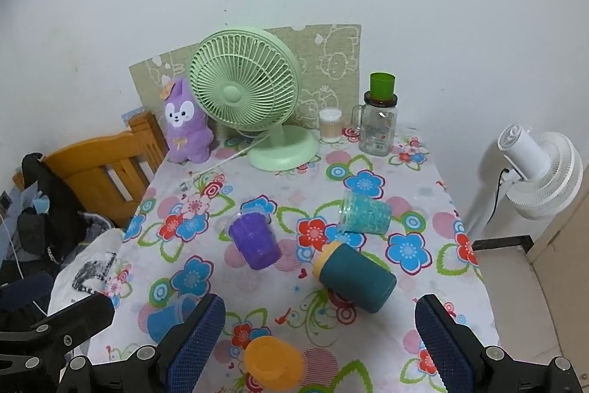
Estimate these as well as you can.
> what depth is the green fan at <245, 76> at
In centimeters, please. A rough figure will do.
37 centimeters
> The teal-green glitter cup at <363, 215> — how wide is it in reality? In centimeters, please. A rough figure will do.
6 centimeters
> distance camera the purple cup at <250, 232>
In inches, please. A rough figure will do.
16 inches
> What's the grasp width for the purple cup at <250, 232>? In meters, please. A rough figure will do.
0.06 meters
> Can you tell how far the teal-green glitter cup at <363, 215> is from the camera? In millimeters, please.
419 millimeters
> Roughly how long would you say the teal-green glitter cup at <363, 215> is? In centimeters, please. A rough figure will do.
9 centimeters
